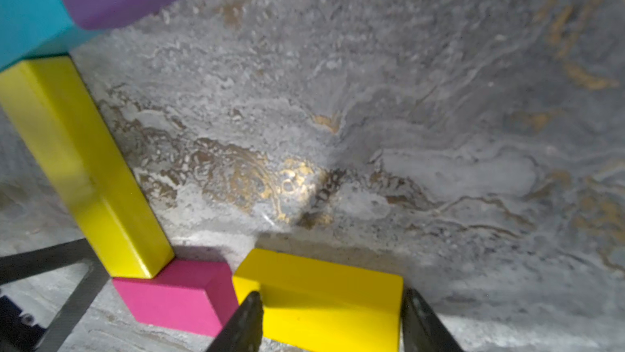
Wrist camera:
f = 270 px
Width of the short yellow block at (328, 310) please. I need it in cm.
3.3 centimetres
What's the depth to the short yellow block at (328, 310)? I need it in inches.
3.7 inches
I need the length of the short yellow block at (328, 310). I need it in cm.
6.2 centimetres
